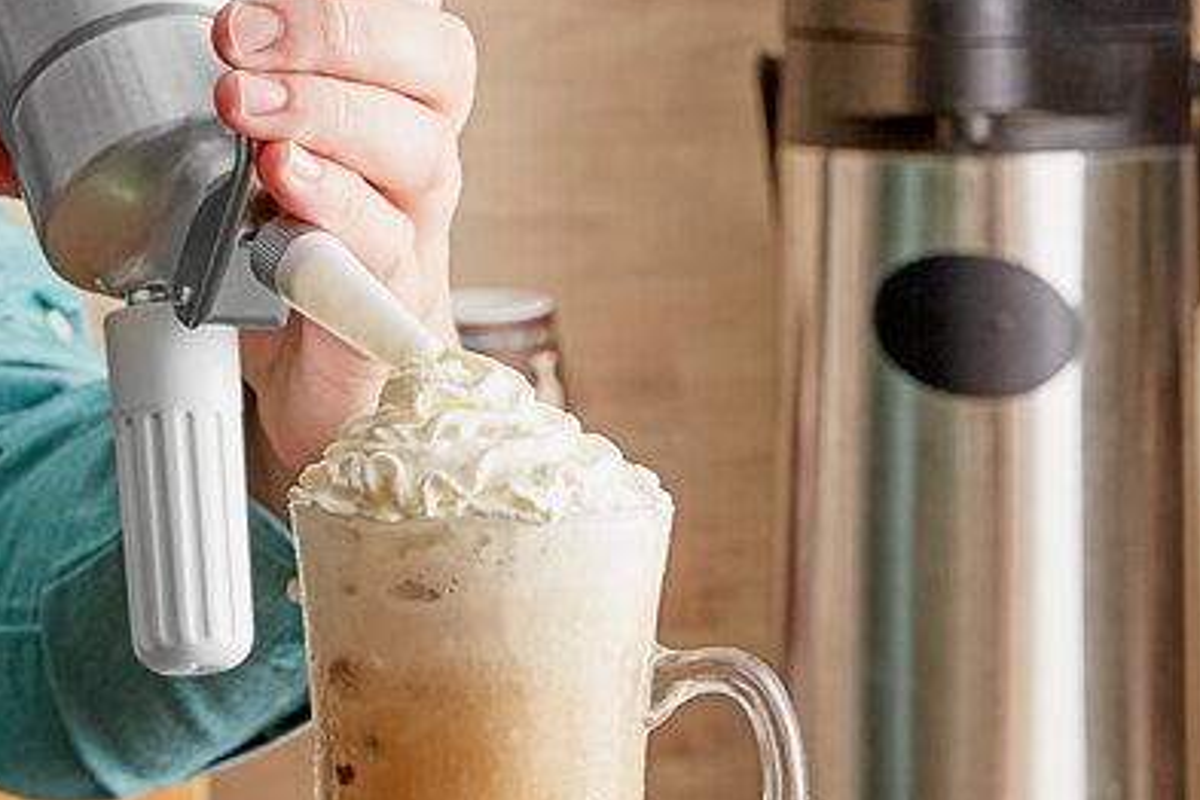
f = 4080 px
Question: Estimate the real-world distance between the dispenser lever at x=242, y=193 and the airpot lid at x=987, y=1. Round it.
Answer: They're about 0.9m apart.

Question: Which would the camera see as farther away: the iced coffee drink or the airpot lid?
Answer: It's the airpot lid.

Question: depth from camera for the whipped cream swirl
Round it.
Answer: The depth is 0.8m.

Question: please estimate depth for the spot at x=422, y=41
Round it.
Answer: Around 0.9m.

Question: How much greater is the camera distance to the spot at x=1079, y=435 than to the dispenser lever at x=242, y=193? Round it.
Answer: About 0.9m.

Question: I need the actual distance from the whipped cream swirl at x=471, y=453 to the spot at x=880, y=1, not the on-screen one. Round it.
Answer: Close to 0.9m.

Question: From the camera, how far is the spot at x=1030, y=181? Round it.
Answer: It's roughly 1.7m from the lens.

